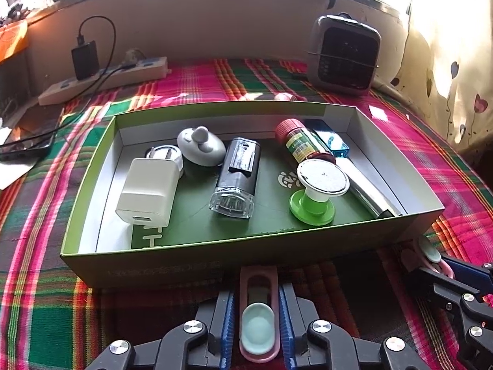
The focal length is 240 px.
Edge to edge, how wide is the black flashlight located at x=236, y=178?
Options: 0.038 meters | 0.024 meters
0.024 meters
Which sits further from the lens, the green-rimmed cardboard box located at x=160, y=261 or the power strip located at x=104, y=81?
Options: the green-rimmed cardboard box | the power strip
the power strip
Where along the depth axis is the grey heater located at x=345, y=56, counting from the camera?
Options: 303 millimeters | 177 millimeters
303 millimeters
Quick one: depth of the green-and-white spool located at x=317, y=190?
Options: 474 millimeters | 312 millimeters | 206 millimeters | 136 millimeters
136 millimeters
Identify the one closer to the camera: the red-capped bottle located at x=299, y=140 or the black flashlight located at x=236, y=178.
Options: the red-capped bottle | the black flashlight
the black flashlight
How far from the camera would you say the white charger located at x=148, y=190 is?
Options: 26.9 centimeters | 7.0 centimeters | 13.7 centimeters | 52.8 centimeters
13.7 centimeters
